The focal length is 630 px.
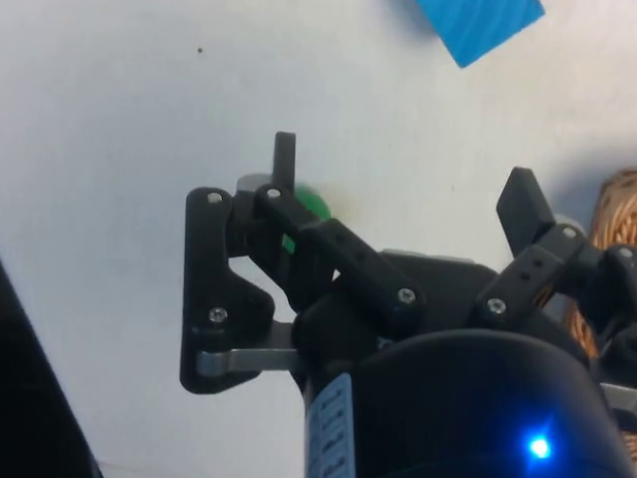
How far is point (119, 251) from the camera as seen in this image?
1.526 ft

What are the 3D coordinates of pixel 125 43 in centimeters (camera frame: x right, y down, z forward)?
(-11.2, -11.3, 37.2)

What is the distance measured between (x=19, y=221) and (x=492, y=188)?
13.07 inches

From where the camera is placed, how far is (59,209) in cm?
44.2

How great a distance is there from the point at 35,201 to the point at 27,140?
1.87 inches

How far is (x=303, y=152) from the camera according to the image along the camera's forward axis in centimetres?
41.7

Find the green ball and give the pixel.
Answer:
(315,201)

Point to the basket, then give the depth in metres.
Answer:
(625, 206), 0.368 metres

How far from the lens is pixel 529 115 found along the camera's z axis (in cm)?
40.3

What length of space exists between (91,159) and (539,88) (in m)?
0.290

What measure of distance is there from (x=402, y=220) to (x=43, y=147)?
245 millimetres

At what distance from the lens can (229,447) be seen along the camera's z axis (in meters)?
0.614

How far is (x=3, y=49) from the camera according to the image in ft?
1.225

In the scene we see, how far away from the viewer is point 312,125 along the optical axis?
40.5 centimetres

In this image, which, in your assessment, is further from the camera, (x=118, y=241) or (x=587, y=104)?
(x=118, y=241)

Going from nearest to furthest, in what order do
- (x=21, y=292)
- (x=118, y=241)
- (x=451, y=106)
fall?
1. (x=451, y=106)
2. (x=118, y=241)
3. (x=21, y=292)

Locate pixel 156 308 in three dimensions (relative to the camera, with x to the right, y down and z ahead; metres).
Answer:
(-0.129, 0.055, 0.500)

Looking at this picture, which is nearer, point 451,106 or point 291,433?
point 451,106

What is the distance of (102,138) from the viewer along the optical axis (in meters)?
0.409
